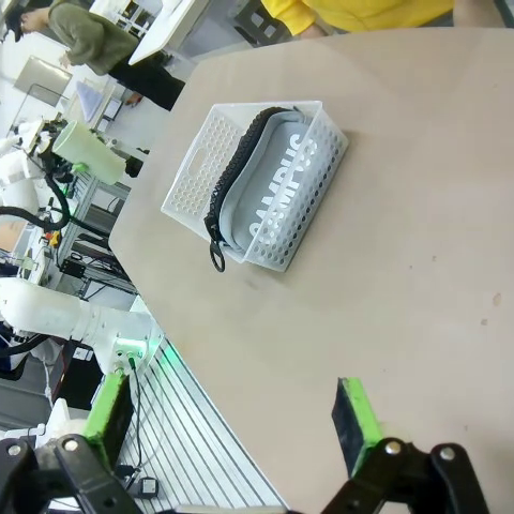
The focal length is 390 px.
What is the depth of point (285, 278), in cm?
47.9
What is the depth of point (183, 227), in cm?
74.3
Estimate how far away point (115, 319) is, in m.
0.967
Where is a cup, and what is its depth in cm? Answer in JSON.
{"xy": [87, 149], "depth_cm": 81.2}
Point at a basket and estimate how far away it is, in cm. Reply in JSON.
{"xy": [220, 149], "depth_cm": 67.4}
